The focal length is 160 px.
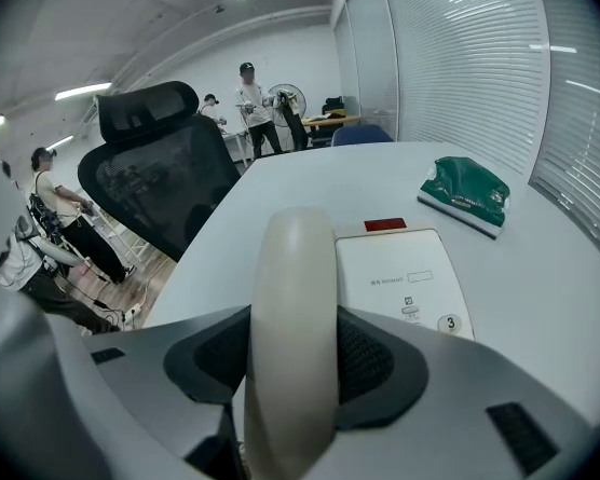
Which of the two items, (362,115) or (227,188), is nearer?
(227,188)

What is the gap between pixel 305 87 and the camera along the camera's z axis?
2.473m

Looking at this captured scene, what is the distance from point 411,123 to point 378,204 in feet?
3.884

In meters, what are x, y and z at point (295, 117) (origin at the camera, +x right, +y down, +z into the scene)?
(-0.044, -1.252, 1.415)

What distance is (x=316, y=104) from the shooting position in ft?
8.883

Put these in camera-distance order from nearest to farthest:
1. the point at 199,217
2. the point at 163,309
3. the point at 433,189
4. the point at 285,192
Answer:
the point at 163,309, the point at 433,189, the point at 285,192, the point at 199,217

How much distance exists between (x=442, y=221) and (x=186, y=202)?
600 mm

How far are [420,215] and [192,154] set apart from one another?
62.5 centimetres

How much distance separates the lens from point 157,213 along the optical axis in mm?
328

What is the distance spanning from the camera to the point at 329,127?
204.2 cm

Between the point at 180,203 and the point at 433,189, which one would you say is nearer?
the point at 433,189

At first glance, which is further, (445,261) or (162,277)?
(162,277)

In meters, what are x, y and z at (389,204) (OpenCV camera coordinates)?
(0.167, -0.065, 0.281)

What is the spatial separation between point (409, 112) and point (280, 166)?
1.134 metres

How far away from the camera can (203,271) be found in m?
0.234

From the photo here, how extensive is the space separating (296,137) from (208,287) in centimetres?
177.3

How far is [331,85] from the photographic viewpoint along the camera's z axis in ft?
7.825

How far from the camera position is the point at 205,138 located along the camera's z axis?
0.465 meters

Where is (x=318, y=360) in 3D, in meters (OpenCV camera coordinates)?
(0.010, 0.061, 0.073)

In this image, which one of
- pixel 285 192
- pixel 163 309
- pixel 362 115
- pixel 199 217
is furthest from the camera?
pixel 362 115

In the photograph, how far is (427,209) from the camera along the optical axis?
0.251 metres

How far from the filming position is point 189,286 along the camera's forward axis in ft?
0.702

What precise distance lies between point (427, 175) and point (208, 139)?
0.656 meters
